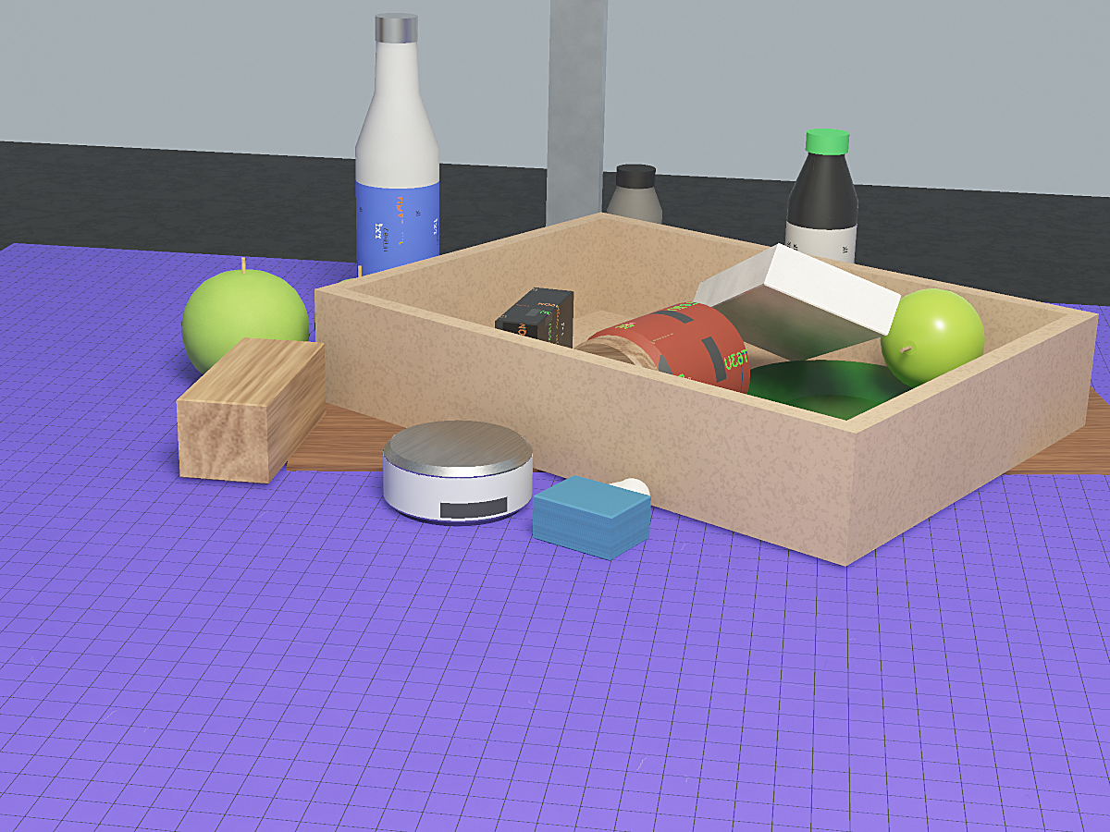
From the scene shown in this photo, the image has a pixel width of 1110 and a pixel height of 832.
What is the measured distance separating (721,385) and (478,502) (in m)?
0.185

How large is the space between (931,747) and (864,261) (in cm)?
408.1

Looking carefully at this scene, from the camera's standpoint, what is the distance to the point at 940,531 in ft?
3.415

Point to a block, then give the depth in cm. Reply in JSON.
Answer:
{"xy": [591, 517], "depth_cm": 99.0}

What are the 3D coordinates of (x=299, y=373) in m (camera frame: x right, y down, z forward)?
(-0.154, -0.025, 1.124)

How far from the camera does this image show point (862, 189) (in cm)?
562.1

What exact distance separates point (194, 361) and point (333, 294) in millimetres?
111

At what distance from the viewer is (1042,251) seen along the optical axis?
194.39 inches

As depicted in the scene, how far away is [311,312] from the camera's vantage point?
1.420m

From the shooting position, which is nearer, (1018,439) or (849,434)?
(849,434)

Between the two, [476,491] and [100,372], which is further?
[100,372]

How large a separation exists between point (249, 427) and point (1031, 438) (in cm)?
47.4

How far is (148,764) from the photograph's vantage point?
784 mm

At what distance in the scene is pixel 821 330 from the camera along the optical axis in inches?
45.57

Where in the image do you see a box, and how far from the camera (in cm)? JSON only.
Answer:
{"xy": [798, 304], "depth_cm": 111.7}

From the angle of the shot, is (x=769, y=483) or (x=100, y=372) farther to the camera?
(x=100, y=372)

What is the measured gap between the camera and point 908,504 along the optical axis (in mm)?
1028

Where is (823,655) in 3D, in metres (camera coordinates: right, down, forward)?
(0.129, 0.115, 0.892)

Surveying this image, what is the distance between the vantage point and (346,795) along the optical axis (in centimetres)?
76.4
